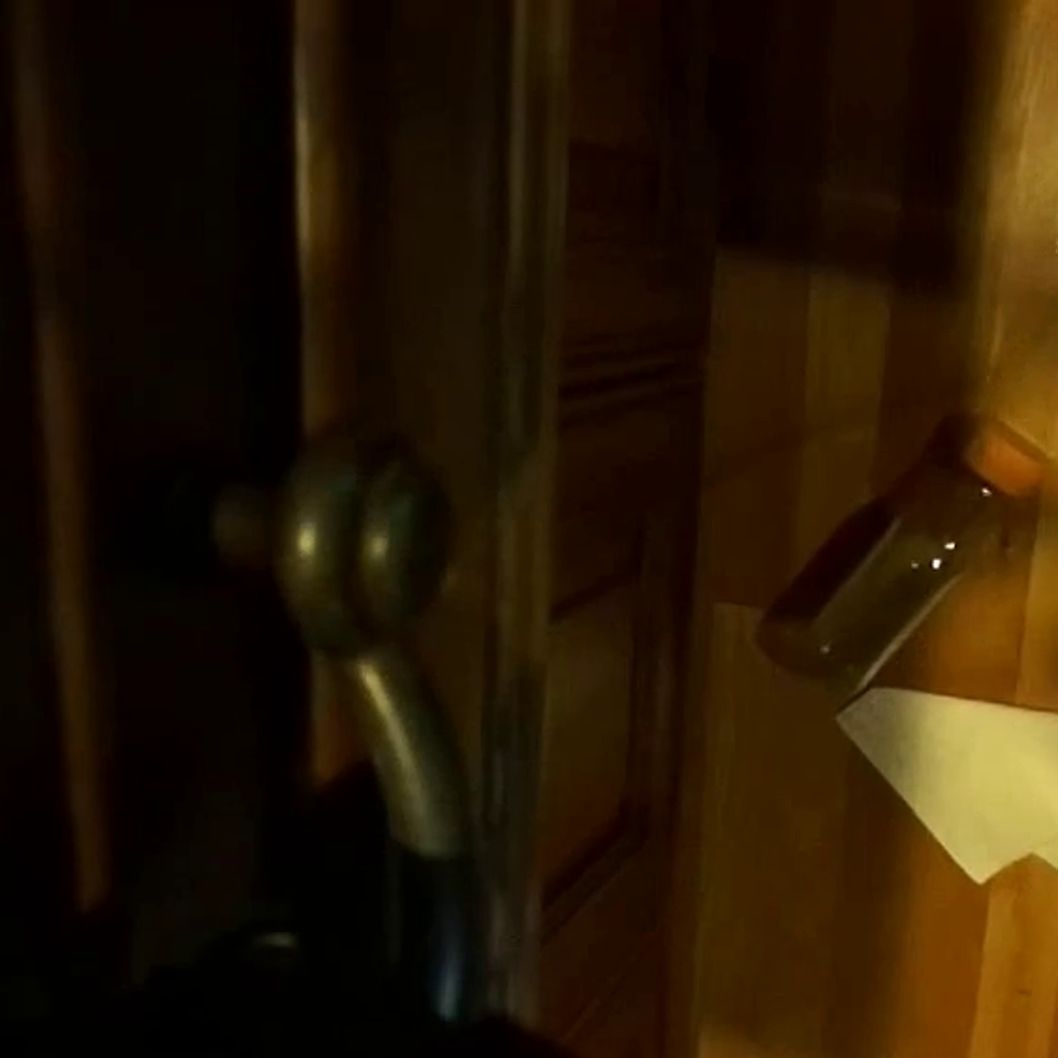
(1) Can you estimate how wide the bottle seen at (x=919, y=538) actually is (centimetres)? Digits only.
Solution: 8.0
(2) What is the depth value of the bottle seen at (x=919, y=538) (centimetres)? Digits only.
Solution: 87.5
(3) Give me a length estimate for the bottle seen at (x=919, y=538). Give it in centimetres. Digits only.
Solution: 21.0
